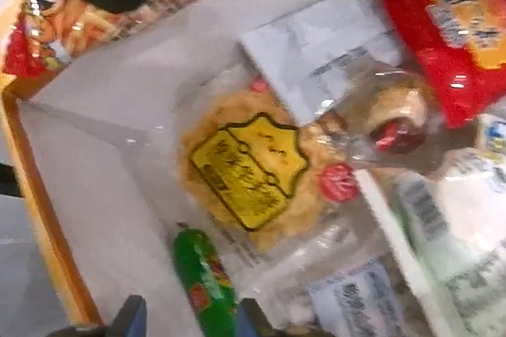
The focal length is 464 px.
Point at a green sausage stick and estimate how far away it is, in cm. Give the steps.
Pixel: (207, 287)
Opposite edges: (192, 309), (235, 291)
Size in the image = sqrt((235 - 192)^2 + (309 - 291)^2) = 47 px
Actual size: about 2.5 cm
Depth = focal length * actual size / size in the image = 464 * 2.5 / 47 = 24.7 cm
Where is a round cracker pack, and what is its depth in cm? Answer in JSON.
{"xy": [248, 167], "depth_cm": 23.5}
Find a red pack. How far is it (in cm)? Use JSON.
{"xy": [489, 25], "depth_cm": 18.8}
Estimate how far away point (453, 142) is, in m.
0.195
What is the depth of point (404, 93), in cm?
20.4
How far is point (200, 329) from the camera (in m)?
0.246
